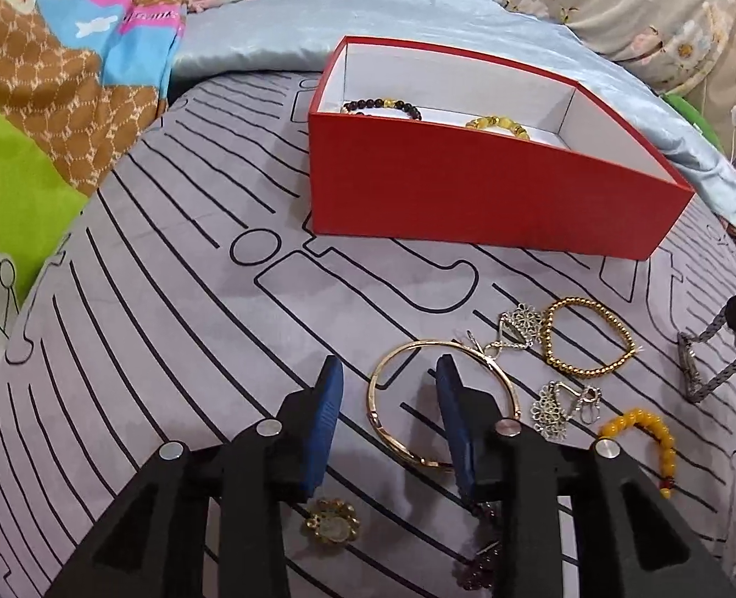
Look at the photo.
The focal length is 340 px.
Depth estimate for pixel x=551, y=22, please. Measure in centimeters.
74.1
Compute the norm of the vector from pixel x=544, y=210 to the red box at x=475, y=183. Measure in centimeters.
4.4
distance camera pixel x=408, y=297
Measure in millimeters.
153
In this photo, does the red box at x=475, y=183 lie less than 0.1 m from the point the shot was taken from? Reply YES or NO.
NO
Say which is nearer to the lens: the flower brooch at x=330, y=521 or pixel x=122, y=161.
flower brooch at x=330, y=521
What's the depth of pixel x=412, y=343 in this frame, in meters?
0.140
